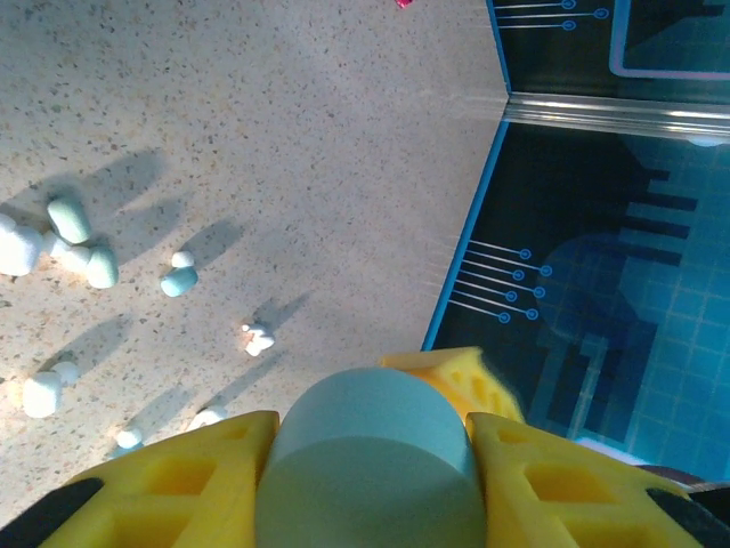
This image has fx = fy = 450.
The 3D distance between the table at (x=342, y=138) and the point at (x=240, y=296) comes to 16 cm.
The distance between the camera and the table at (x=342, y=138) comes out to 38 cm.
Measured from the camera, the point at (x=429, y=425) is 7 cm away.
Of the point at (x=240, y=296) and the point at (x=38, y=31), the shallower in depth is the point at (x=38, y=31).
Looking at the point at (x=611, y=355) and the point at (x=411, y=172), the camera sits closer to the point at (x=411, y=172).
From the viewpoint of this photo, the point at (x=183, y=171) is 25 cm away.
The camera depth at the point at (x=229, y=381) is 33 cm.
